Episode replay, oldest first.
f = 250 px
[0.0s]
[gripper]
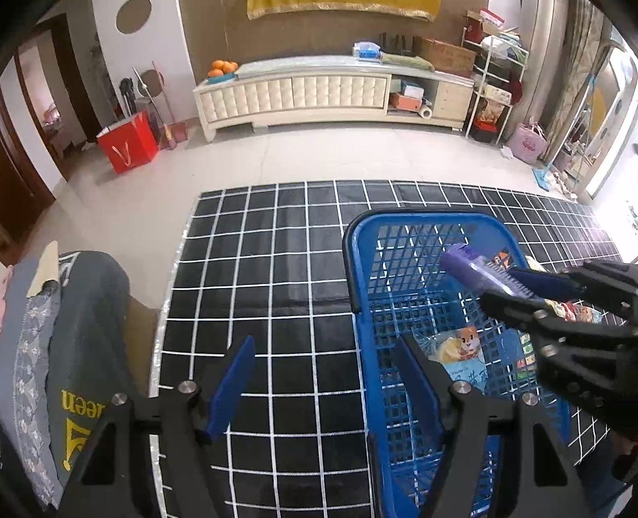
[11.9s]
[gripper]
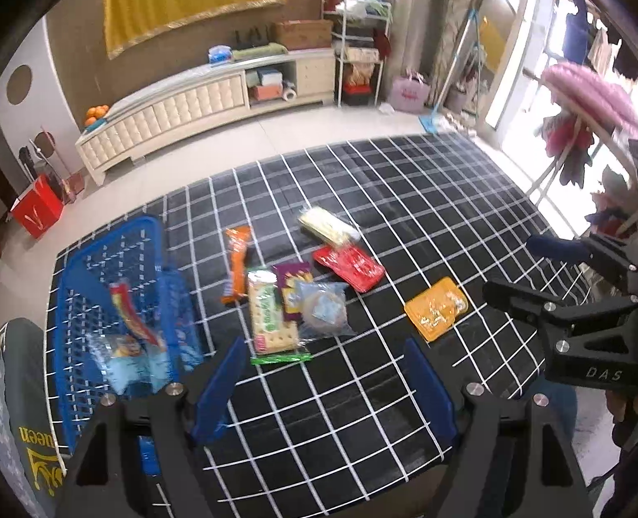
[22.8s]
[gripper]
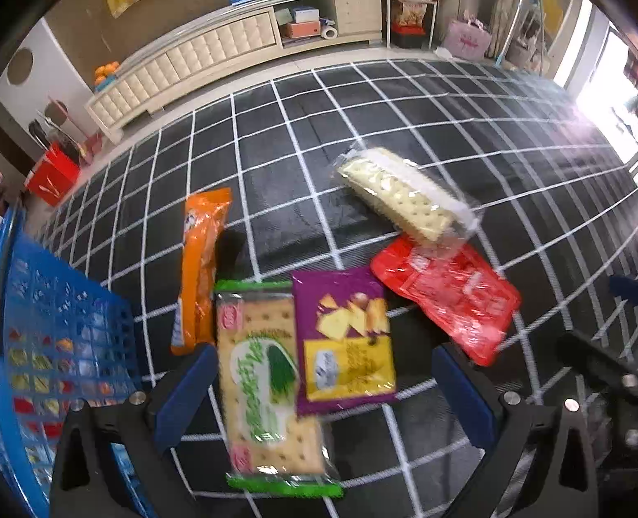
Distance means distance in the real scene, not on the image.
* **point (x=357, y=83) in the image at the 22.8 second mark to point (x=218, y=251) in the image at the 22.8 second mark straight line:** 22.1 centimeters.
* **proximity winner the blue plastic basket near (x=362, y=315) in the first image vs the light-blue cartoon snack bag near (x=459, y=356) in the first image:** The blue plastic basket.
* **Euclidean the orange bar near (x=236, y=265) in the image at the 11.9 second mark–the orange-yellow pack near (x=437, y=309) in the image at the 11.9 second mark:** 26.3 centimeters.
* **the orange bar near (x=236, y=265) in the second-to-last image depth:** 30.7 centimeters.
